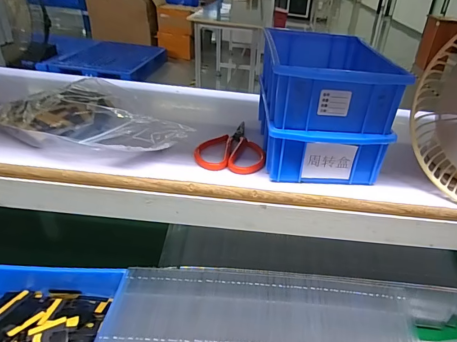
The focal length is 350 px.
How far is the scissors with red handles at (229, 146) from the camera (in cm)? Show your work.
Edge pixels: (205, 169), (257, 143)
True span ≈ 7.2 cm
Span in pixels = √((257 - 205)² + (169 - 143)²) = 58 px
Depth = focal length · true span / span in pixels = 350 · 7.2 / 58 = 43.4 cm
